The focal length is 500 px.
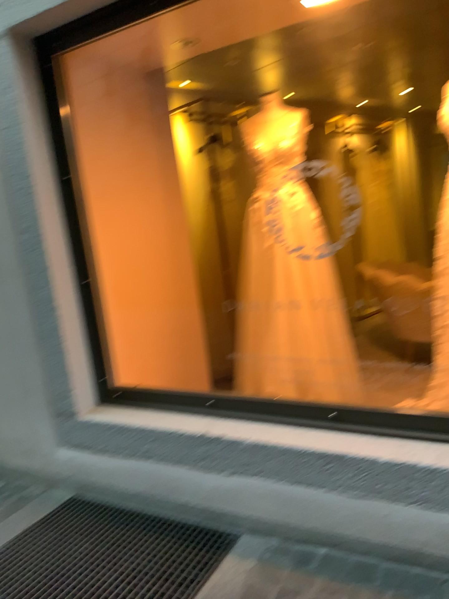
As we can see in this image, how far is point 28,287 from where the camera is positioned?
2.34 m

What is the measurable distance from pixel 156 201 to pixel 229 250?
1079mm

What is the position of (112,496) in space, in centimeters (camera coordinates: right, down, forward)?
(-51, 93, 228)

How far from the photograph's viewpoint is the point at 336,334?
265 cm

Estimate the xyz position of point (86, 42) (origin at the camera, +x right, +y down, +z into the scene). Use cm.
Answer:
(-57, -105, 209)

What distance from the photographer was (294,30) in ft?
9.70

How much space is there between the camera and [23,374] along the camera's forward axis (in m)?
2.47

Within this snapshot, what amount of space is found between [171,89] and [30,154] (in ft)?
3.86

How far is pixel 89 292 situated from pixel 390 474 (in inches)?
59.8

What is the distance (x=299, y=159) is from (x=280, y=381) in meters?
1.27

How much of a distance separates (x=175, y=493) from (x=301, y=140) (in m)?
1.85

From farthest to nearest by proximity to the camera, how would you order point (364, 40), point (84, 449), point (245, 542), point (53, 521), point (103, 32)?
point (364, 40)
point (84, 449)
point (53, 521)
point (103, 32)
point (245, 542)

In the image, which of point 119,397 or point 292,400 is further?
point 119,397

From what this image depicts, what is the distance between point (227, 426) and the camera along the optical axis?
6.39 ft

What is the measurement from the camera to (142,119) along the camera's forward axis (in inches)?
107

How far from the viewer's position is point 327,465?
1730 millimetres

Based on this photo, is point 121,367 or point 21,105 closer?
point 21,105

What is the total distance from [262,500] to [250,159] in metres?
1.69

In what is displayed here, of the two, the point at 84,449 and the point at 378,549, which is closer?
the point at 378,549

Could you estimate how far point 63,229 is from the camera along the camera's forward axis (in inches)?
89.1

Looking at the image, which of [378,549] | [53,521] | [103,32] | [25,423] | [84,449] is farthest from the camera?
[25,423]

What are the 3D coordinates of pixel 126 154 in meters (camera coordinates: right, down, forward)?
(-0.50, -0.72, 2.59)

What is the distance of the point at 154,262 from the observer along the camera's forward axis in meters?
2.77
